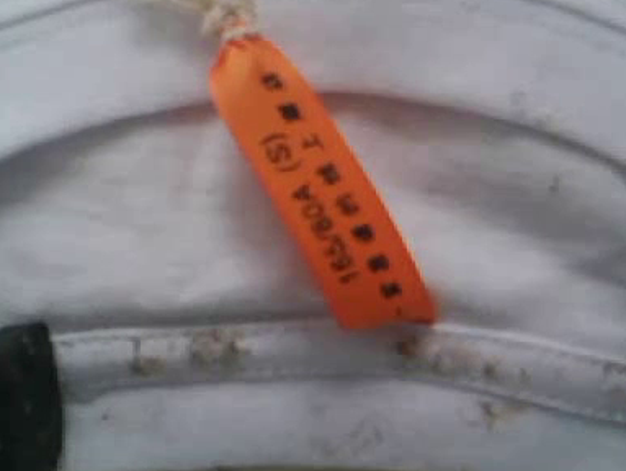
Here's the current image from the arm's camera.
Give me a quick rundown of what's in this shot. It's a blurry close-up of whitish fabric with folds and a stitched band, with brownish stains along the band. An orange label with dark printing hangs over it from a pale string, and there's something dark at the left edge.
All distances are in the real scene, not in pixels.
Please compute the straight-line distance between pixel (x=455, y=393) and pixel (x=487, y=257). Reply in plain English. Just about 21 millimeters.
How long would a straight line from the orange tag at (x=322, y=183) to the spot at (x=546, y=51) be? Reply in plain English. Best guess: 37 millimeters.
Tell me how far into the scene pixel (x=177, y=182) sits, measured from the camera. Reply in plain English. I'd estimate 114 millimeters.
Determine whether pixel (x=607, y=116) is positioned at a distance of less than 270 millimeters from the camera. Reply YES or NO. YES
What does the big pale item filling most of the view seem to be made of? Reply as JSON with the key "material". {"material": "fabric"}
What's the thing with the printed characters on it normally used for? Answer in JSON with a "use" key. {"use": "labelling an item with details such as its size"}
